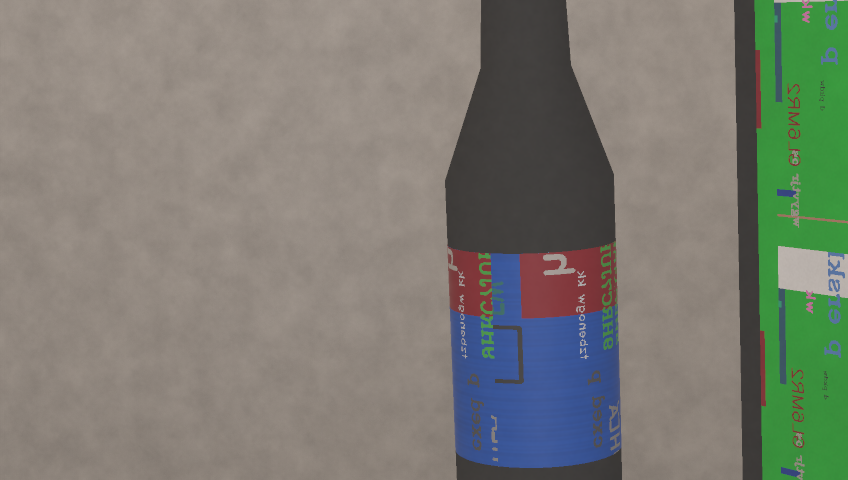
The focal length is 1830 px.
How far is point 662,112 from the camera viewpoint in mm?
2850

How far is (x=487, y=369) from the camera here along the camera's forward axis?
634mm

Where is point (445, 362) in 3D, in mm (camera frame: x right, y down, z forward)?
(35, 199, 2971)

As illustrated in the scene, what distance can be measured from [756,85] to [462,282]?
140 mm

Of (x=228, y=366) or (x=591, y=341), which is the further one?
(x=228, y=366)

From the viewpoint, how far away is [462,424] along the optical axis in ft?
2.13

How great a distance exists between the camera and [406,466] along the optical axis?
3008mm

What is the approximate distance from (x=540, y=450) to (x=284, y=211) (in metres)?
2.37

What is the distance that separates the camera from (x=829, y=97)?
524mm

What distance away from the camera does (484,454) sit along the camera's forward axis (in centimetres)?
64.0

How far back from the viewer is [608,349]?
2.102 ft

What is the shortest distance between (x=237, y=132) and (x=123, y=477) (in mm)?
626

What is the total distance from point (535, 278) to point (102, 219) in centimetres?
249.0

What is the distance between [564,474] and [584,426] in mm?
18

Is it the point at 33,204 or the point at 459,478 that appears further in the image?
the point at 33,204

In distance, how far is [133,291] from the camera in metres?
3.05

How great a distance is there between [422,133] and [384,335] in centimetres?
33.7

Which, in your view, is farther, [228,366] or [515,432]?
[228,366]

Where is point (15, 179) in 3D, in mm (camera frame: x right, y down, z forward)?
(-685, -101, 3065)

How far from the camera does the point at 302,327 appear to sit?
9.869 ft

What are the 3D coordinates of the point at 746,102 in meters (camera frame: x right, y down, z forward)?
(0.097, -0.041, 0.551)
